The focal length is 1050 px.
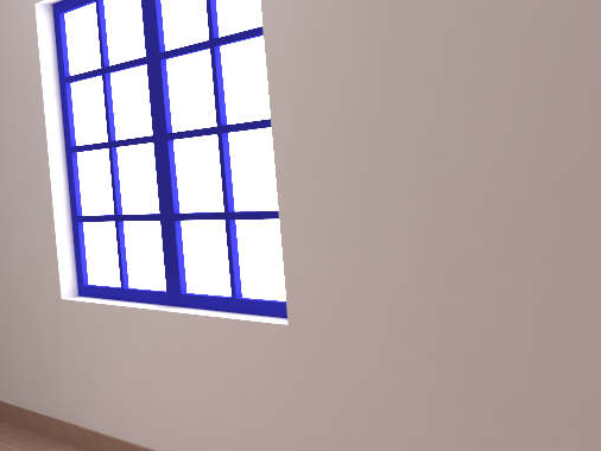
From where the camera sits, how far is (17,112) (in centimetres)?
520

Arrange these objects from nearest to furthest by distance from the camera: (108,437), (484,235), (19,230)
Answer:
(484,235) < (108,437) < (19,230)

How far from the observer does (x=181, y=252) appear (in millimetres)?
4388

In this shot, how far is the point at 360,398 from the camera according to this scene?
3470 millimetres

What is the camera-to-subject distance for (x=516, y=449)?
3.01m

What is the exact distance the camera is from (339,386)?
3.54 meters

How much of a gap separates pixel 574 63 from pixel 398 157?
0.66 meters

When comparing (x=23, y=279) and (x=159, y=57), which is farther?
(x=23, y=279)

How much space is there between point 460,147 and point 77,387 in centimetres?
265

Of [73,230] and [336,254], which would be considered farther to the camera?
[73,230]

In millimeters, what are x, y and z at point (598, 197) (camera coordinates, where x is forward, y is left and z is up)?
(2723, -738, 71)

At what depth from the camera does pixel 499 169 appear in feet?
9.66

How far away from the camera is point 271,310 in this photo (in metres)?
3.93

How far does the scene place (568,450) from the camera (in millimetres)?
2879

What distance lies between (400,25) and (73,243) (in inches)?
96.9

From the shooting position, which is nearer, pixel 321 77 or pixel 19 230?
pixel 321 77

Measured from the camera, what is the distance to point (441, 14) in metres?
3.04

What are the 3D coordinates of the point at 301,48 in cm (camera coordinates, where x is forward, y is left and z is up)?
(351, 0, 59)

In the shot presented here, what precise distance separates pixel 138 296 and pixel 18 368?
1214 millimetres

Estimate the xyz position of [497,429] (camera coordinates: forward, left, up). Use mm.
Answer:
(3052, -546, -570)

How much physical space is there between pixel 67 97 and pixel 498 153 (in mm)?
2660

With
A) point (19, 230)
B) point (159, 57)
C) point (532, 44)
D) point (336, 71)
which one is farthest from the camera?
point (19, 230)

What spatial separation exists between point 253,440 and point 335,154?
46.5 inches
